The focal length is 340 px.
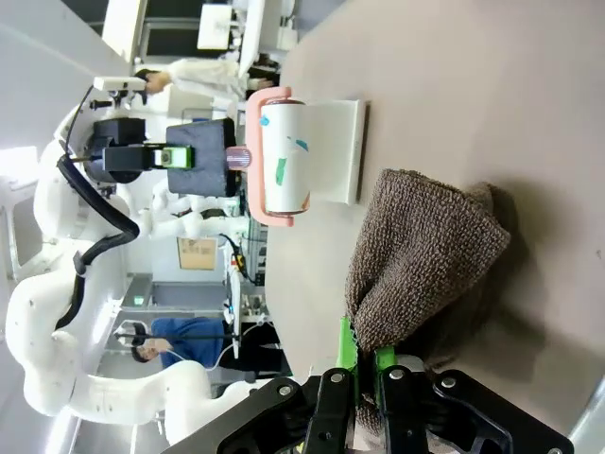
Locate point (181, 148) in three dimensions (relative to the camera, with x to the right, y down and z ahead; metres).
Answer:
(-0.120, -0.092, 0.339)

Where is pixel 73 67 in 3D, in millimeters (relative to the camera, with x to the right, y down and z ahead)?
(-2291, -1733, 2695)

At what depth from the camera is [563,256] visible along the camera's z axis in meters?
0.123

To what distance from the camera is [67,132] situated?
353mm

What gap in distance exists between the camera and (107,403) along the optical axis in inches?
23.53

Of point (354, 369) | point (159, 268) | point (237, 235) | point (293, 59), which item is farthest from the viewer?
point (159, 268)

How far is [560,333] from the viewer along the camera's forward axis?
0.121m

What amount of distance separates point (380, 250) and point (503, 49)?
0.469ft

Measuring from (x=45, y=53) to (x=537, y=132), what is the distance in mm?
3371

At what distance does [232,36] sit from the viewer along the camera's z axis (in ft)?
13.427

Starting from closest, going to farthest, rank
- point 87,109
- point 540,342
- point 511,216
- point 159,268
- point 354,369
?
point 354,369 < point 540,342 < point 511,216 < point 87,109 < point 159,268

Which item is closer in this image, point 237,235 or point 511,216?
point 511,216

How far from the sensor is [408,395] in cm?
8.4

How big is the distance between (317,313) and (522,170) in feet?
1.158

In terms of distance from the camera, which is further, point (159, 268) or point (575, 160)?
point (159, 268)

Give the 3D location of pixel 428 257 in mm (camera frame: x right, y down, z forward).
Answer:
(45, 7, 113)

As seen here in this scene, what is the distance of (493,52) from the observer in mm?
157

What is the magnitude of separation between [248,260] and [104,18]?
4.615m

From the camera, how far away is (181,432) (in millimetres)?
592

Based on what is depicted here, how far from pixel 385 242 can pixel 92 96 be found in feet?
1.351

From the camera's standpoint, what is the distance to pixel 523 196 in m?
0.148

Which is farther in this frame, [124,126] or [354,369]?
[124,126]

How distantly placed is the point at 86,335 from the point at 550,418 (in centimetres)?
418.5
